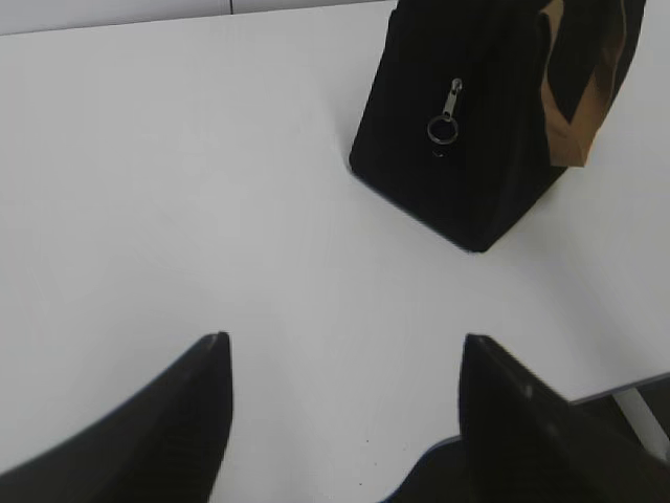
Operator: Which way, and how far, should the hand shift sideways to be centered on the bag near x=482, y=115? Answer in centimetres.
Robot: 10.5 cm to the right, approximately.
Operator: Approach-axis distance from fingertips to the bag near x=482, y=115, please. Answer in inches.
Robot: It's 11.5 in.
